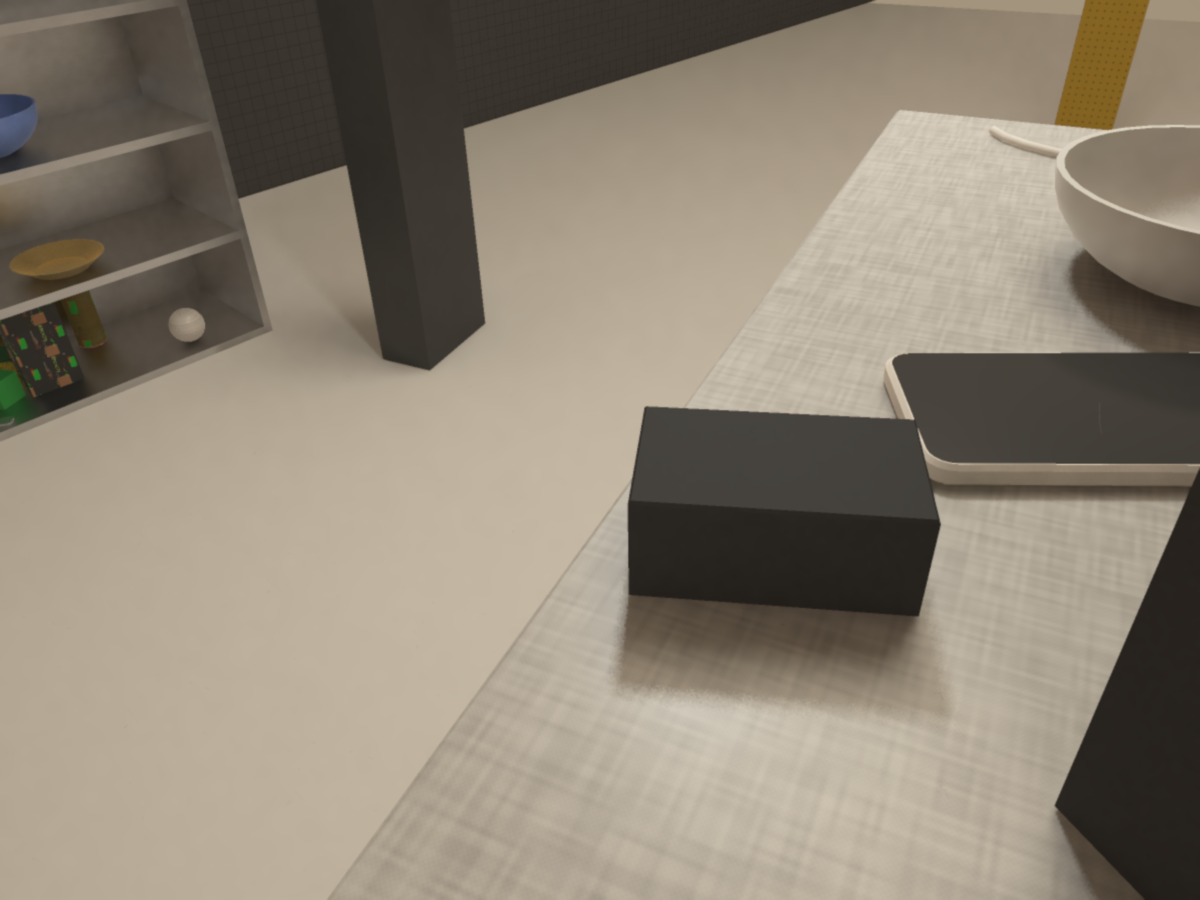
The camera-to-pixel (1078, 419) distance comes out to 0.301 metres.
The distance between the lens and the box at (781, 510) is 0.230 metres.
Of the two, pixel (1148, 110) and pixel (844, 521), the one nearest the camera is pixel (844, 521).
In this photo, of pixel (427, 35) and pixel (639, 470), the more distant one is pixel (427, 35).
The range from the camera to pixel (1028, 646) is 0.235 metres.
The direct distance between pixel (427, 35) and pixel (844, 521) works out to 1.543 metres.
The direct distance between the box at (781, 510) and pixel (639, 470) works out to 0.038 metres.
